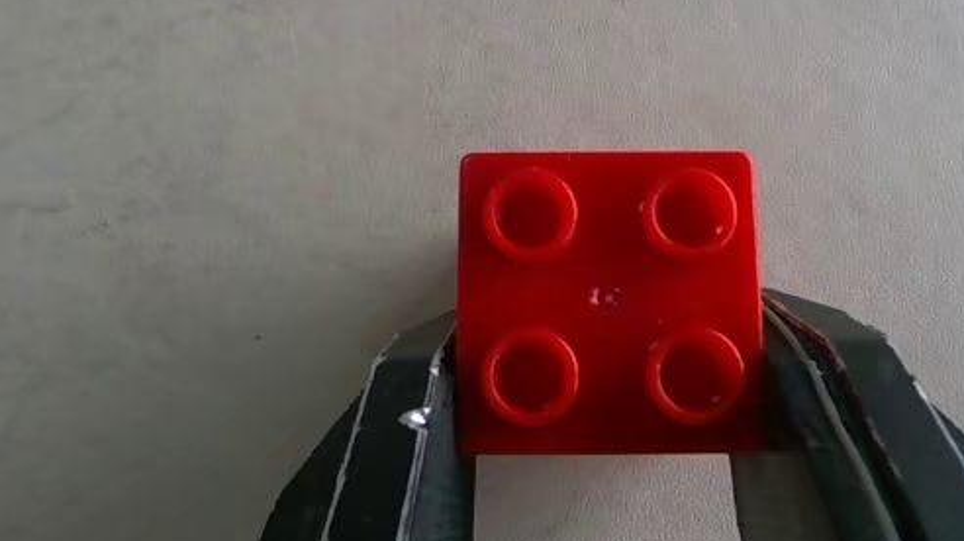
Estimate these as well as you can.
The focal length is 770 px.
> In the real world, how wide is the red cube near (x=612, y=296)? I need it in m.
0.031 m.
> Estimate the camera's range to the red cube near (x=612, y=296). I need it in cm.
7.9 cm.
